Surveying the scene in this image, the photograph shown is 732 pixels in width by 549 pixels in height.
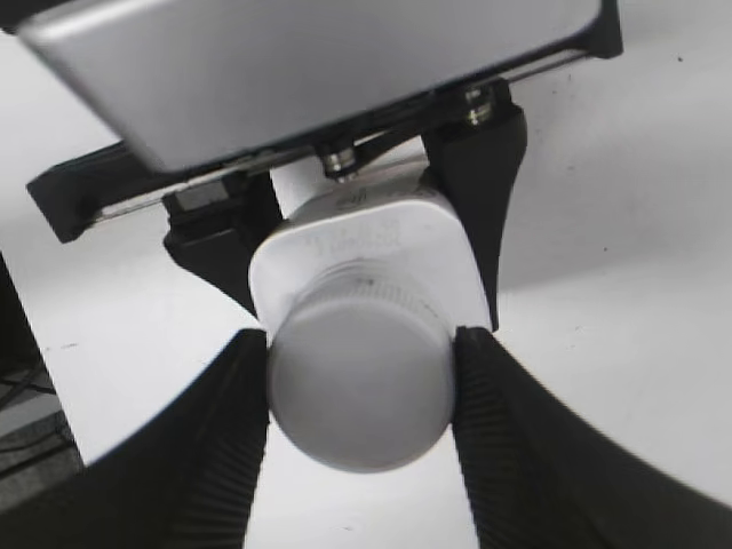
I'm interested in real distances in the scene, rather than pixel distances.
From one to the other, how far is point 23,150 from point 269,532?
0.209m

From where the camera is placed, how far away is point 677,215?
0.706ft

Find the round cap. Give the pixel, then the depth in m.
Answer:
(360, 390), 0.112 m

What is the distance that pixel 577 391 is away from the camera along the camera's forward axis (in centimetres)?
23.5

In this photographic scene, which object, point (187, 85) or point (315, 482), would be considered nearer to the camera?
point (187, 85)

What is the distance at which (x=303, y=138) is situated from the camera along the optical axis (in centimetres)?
12.5

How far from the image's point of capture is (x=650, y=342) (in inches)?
8.91

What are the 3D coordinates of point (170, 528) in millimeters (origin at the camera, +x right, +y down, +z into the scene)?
(-22, 30, 62)

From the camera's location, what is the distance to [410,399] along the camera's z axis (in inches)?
4.38

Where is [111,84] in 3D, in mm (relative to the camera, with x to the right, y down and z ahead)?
(-30, -20, 66)

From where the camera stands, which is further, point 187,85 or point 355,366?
point 355,366

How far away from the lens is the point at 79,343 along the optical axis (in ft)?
0.876

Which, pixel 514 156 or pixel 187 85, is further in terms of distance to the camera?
pixel 514 156

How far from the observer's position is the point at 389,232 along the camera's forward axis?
0.442 feet

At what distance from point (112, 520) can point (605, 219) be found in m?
0.203

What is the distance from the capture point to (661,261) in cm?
21.9

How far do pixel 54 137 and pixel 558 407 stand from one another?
0.243m

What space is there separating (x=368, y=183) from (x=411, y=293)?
66 millimetres
